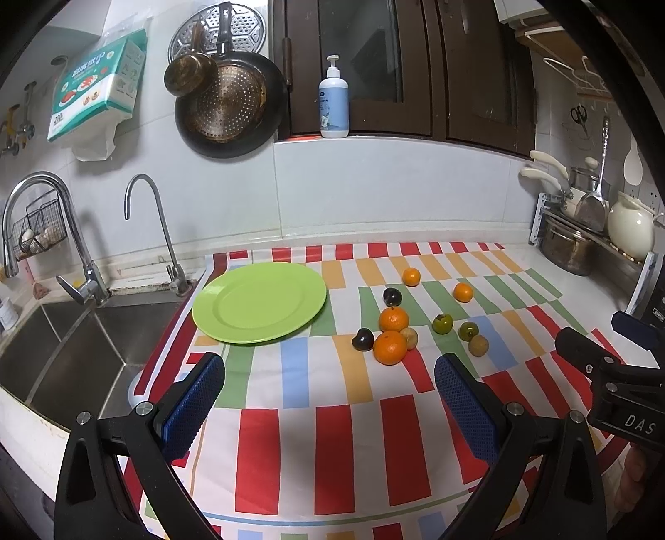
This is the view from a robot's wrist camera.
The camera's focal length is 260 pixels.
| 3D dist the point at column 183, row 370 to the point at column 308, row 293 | 224 mm |
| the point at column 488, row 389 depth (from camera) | 73 mm |
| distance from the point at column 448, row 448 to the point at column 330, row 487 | 115 mm |
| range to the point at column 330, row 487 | 167 mm |
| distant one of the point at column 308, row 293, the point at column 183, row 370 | the point at column 308, row 293 |
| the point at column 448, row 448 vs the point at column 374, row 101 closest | the point at column 448, row 448 |
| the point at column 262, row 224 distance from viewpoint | 523 mm |
